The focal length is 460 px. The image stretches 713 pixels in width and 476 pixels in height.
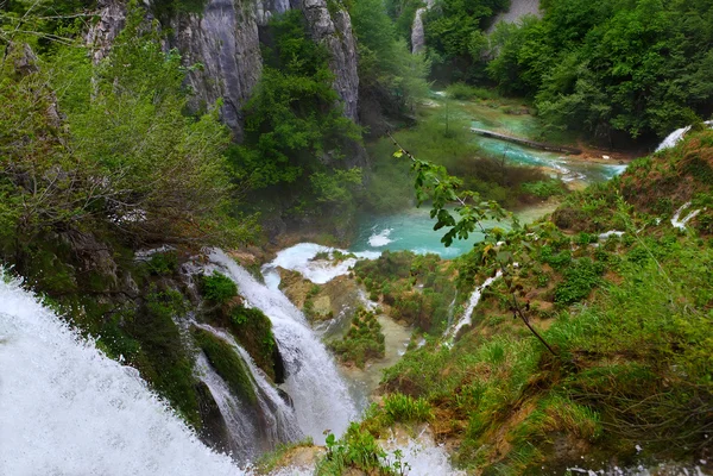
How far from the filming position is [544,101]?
95.9ft

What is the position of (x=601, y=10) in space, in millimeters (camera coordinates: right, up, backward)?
(16521, 15321, -30844)

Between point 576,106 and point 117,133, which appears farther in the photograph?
point 576,106

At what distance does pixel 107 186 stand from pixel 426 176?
488 centimetres

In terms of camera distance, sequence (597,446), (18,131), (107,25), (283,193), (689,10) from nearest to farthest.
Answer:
(597,446) → (18,131) → (107,25) → (283,193) → (689,10)

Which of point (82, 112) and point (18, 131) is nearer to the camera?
point (18, 131)

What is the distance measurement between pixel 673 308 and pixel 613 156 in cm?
2614

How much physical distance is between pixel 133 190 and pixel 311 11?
1915 centimetres

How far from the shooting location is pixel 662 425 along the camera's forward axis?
3041 millimetres

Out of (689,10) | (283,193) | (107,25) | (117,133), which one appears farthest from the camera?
(689,10)

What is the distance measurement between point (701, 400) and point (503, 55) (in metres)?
37.6

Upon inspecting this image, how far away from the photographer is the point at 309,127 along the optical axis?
785 inches

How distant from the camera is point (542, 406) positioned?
3.79 metres

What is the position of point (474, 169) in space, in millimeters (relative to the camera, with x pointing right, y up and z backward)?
(6246, 3610, -24203)

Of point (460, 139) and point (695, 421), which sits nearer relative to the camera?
point (695, 421)

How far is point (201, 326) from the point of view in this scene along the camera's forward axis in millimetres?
7656

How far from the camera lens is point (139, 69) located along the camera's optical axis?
399 inches

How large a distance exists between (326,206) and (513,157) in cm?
1237

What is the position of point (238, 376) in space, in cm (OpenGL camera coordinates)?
(-193, -227, -750)

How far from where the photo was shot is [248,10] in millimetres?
19906

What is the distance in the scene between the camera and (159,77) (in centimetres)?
1037

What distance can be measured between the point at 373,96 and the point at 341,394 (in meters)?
22.1

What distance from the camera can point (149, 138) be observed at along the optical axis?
679 cm
